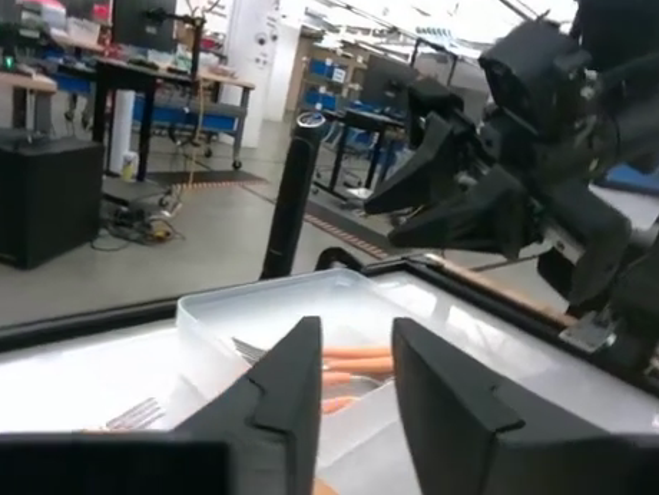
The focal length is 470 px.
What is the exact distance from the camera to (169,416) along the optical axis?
0.368 m

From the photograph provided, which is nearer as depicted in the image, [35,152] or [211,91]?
[35,152]

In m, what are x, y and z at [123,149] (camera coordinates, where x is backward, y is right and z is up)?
(-3.458, -1.553, 0.735)

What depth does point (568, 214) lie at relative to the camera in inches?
9.63

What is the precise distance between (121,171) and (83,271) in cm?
138.1

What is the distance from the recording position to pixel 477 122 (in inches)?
12.44

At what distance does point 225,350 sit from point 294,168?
1.697 meters

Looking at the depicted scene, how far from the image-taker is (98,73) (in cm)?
292.8

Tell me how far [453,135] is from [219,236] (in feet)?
10.224

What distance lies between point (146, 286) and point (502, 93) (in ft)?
7.723

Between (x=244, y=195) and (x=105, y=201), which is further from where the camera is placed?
(x=244, y=195)

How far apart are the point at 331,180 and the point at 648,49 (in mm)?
4738

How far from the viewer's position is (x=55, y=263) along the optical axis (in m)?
2.356

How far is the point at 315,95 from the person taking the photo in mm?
5528

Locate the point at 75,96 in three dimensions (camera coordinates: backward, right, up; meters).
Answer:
(-3.040, -1.696, 1.003)

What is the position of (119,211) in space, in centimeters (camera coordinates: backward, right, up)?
(-315.2, -144.7, 24.7)

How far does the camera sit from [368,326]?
59.1 cm

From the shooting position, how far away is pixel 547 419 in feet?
0.200

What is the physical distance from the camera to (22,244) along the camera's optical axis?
2169 mm

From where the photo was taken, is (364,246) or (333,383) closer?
(333,383)

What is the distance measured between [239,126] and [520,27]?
5082 millimetres

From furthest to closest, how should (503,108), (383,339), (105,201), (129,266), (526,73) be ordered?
(105,201), (129,266), (383,339), (503,108), (526,73)

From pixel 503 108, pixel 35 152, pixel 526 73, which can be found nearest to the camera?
pixel 526 73
